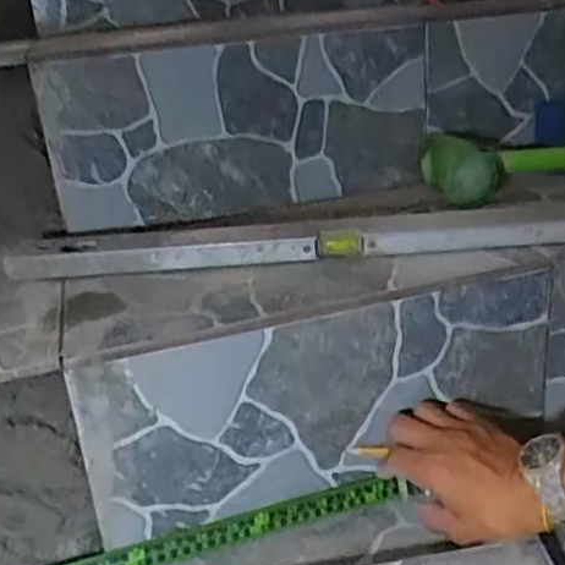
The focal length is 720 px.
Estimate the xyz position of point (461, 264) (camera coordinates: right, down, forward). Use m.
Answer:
(0.157, -0.016, 0.618)

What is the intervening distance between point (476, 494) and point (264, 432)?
0.171 metres

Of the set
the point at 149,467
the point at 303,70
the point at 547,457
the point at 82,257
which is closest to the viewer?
the point at 547,457

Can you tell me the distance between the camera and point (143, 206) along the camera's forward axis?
0.738 meters

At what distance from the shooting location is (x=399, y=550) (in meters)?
0.583

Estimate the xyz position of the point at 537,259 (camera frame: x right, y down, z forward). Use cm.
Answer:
(21.7, -1.9, 59.7)

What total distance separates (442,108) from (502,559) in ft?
1.548

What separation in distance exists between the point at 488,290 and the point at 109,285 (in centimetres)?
31.9

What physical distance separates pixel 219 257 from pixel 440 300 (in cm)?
19.5

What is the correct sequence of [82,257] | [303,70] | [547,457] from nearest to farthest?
[547,457] → [82,257] → [303,70]

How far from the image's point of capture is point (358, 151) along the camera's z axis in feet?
2.516

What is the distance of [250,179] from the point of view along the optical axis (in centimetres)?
74.7

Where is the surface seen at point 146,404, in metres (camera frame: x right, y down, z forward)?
(-0.101, 0.090, 0.550)

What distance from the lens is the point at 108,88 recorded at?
0.677 m

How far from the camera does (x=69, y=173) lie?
70.7cm

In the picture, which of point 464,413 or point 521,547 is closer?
point 521,547

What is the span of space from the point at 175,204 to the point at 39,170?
0.135 m

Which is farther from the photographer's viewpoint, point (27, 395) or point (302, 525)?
point (302, 525)

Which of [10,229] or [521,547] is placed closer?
[521,547]

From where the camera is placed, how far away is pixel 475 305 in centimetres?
59.1

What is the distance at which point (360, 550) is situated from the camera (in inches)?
23.28

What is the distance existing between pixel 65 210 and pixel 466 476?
456 millimetres

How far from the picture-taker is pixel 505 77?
2.547ft
